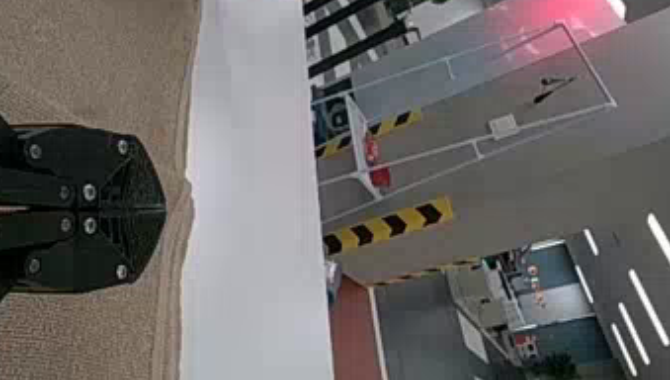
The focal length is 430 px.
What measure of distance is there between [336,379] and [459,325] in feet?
15.649

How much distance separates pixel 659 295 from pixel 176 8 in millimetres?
8556

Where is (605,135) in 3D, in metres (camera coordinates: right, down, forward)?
(1.217, -0.243, 2.011)

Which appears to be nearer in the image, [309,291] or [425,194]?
[309,291]

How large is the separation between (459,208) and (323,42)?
2.791 m

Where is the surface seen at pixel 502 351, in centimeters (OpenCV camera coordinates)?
(419.2, 404.9, 1083.3)

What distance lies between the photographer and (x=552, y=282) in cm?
1263.8

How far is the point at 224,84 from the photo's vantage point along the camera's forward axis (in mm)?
457

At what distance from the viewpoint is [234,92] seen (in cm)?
47.4

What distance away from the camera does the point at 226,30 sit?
0.507 meters

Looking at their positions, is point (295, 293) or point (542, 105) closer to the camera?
point (295, 293)

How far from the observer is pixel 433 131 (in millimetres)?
2471

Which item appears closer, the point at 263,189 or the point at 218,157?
the point at 218,157

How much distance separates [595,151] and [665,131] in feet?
0.852

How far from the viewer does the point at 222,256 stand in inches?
13.75

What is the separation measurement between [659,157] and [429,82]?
1196 millimetres

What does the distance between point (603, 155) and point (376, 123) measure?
1206 millimetres

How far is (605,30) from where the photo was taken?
2.296m

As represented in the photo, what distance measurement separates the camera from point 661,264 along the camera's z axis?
6.485 metres

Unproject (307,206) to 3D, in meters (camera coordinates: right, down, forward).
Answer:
(-0.036, 0.022, 0.542)

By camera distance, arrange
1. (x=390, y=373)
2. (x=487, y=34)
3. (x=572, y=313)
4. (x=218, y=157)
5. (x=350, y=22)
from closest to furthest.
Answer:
(x=218, y=157) → (x=487, y=34) → (x=390, y=373) → (x=350, y=22) → (x=572, y=313)

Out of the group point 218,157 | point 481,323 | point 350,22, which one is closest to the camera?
point 218,157

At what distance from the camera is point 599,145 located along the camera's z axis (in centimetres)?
200.5
